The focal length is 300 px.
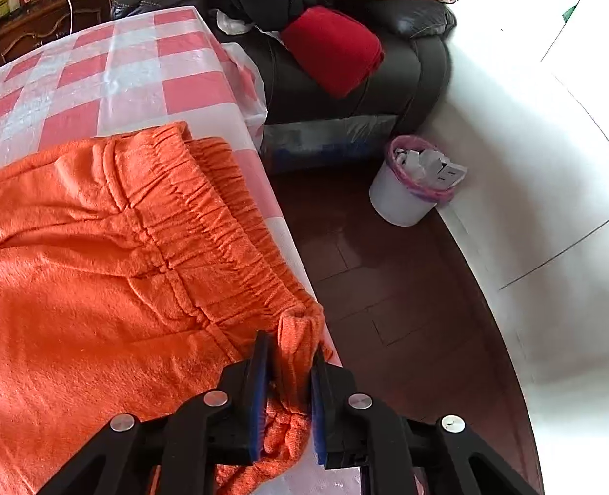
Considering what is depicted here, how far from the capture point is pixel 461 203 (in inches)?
34.95

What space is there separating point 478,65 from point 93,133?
36.10 inches

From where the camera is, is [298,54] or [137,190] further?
[298,54]

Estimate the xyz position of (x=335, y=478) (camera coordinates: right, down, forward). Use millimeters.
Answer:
(16, 108, 110)

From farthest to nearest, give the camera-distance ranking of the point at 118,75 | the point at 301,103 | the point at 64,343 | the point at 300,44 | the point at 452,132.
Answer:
the point at 452,132
the point at 301,103
the point at 300,44
the point at 118,75
the point at 64,343

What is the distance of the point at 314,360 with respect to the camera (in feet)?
0.325

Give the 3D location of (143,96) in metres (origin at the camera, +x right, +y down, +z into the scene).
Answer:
(-0.128, -0.126, 0.196)

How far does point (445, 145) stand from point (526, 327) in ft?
2.111

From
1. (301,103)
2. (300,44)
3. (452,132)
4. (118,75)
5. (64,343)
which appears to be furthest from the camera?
(452,132)

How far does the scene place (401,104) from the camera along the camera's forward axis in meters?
0.739

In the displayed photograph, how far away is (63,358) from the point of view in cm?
9.1

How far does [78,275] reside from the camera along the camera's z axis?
0.107 meters

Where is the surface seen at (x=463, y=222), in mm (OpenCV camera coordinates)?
(534, -90, 906)

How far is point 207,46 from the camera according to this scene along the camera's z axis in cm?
24.8

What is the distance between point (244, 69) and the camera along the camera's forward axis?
1.503 ft

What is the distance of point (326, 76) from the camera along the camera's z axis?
54.8 cm

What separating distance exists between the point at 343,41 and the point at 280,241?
20.03 inches

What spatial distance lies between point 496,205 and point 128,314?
942 mm

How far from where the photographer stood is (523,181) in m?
0.653

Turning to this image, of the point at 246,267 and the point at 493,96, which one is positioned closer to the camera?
the point at 246,267

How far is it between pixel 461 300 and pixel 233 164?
97.1cm

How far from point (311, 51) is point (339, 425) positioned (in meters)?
0.606

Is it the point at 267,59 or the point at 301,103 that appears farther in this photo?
the point at 301,103
